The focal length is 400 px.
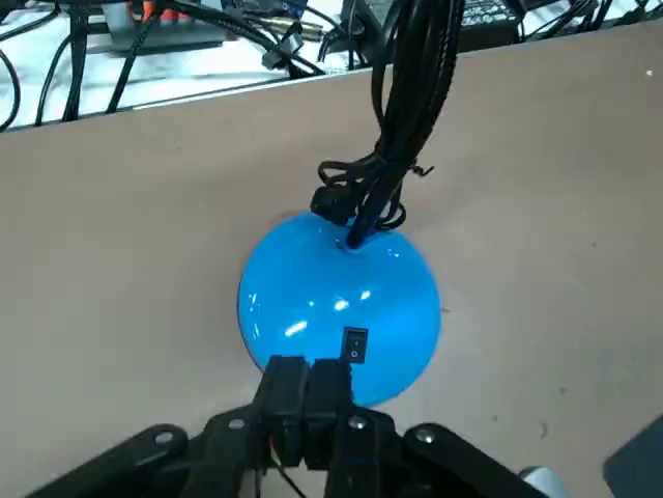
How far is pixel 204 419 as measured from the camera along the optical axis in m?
0.230

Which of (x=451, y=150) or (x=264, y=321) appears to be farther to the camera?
(x=451, y=150)

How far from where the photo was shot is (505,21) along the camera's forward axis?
431 mm

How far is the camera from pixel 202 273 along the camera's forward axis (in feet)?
0.872

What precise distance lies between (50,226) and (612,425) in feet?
1.345

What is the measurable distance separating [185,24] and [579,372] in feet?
1.386

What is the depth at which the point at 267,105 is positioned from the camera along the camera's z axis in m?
0.338

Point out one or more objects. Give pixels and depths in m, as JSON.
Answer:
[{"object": "switch", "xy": [354, 346], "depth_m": 0.233}]

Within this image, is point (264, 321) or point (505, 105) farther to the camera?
point (505, 105)

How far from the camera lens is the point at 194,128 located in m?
0.312

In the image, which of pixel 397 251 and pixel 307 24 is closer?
pixel 397 251

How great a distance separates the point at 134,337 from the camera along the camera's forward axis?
240 mm

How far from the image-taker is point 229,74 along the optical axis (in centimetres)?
35.5

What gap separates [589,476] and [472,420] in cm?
8.8

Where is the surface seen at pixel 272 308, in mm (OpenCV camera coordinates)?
(-40, 36, 259)

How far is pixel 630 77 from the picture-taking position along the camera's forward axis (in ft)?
1.595

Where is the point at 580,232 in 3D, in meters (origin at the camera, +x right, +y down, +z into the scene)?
(0.222, -0.018, 0.359)

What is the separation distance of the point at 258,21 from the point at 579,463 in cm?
44.1
